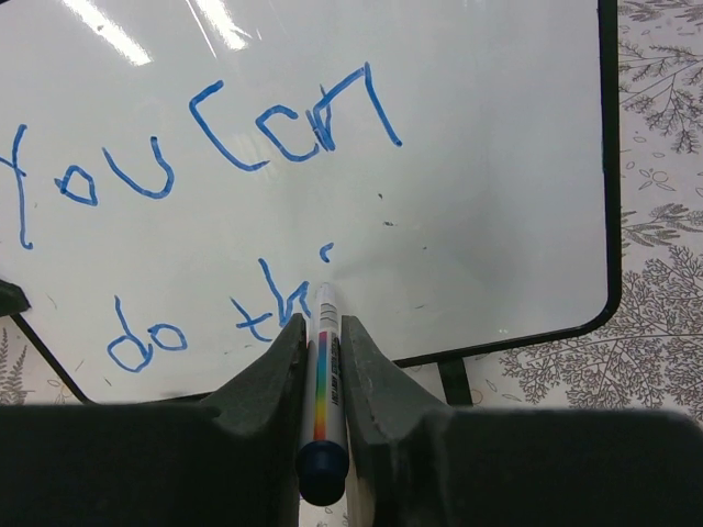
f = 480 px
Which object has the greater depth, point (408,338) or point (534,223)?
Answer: point (408,338)
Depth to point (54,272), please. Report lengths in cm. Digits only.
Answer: 23.3
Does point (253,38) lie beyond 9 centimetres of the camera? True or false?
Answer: true
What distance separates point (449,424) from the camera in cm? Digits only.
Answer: 3.5
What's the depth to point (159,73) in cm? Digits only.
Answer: 18.0
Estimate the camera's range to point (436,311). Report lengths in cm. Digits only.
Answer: 23.6
